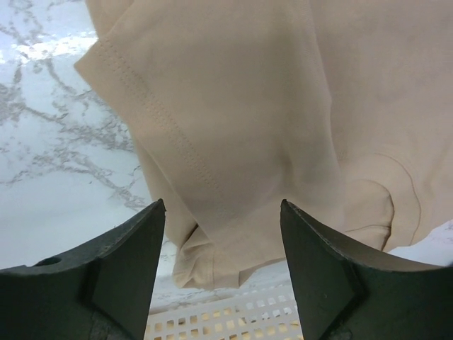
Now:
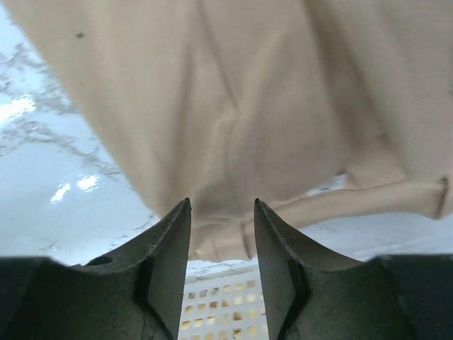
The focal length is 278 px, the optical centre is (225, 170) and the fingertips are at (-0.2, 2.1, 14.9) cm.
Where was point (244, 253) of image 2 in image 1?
[236, 280]
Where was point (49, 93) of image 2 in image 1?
[105, 129]
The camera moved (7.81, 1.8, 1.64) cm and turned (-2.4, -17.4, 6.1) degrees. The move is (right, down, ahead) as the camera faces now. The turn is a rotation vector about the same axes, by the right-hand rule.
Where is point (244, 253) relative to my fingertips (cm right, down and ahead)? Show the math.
In image 1: (236, 280)
Lens distortion: small
With the camera's turn undone = (236, 280) rotated by (2.4, 17.4, -6.1) degrees = (335, 267)
Shift in x = 335 − 244 = 91 px
Pixels from centre = 335 − 225 = 110 px
Depth = (focal length × move right − pixels from centre × move ahead) / shift = (278 × 7.81 − 110 × 1.64) / 91 = (2171.18 − 180.4) / 91 = 1990.78 / 91 = 21.9 cm
Right of the camera = (x − centre x) × depth / focal length = (244 − 225) × 21.9 / 278 = 1.5 cm
Down from the camera = (y − centre y) × depth / focal length = (253 − 170) × 21.9 / 278 = 6.5 cm
Offset = (right, down, depth) − fingertips = (1.5, 6.5, 21.9) − (-0.2, 2.1, 14.9) = (1.7, 4.4, 7.0) cm
Would the fingertips close on that exact spot? no
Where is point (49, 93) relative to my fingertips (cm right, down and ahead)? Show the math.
In image 1: (105, 129)
Lens distortion: small
With the camera's turn undone = (105, 129) rotated by (2.4, 17.4, -6.1) degrees = (192, 128)
Shift in x = 192 − 49 = 143 px
Pixels from centre = 192 − 225 = -33 px
Depth = (focal length × move right − pixels from centre × move ahead) / shift = (278 × 7.81 − (-33) × 1.64) / 143 = (2171.18 − (-54.12)) / 143 = 2225.3 / 143 = 15.6 cm
Right of the camera ≈ -10.1 cm
Down from the camera ≈ -4.3 cm
Offset = (right, down, depth) − fingertips = (-10.1, -4.3, 15.6) − (-0.2, 2.1, 14.9) = (-9.9, -6.4, 0.7) cm
Would the fingertips close on that exact spot? no
